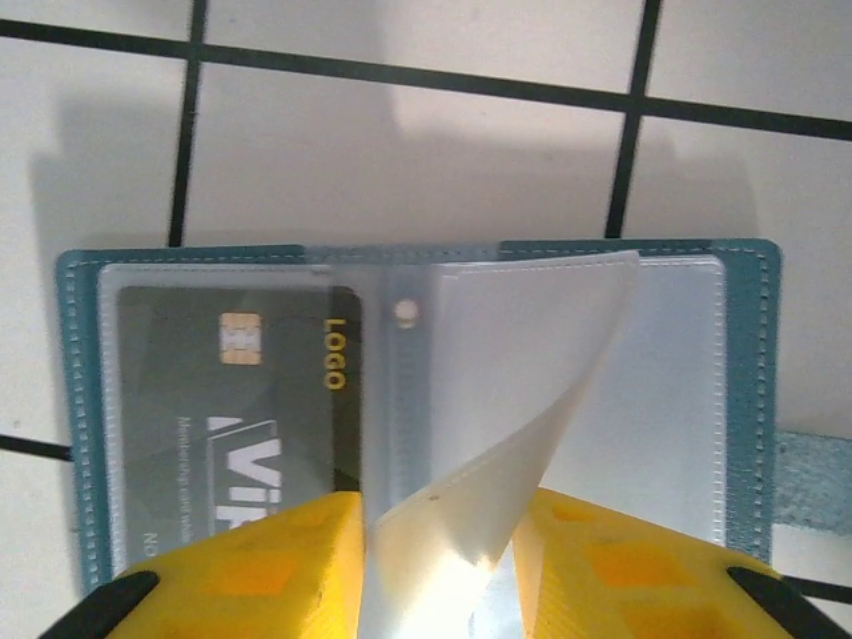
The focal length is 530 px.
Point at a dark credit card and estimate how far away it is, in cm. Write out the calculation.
Pixel: (241, 380)
Opposite edges: (118, 427), (360, 429)
Size in pixels = √((360 − 118)² + (429 − 427)²) = 242 px
Real size ≈ 5.6 cm
Distance = focal length × real size / size in pixels = 530 × 5.6 / 242 = 12.3 cm
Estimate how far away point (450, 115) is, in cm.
11.7
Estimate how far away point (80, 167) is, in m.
0.125
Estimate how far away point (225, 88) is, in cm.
12.0
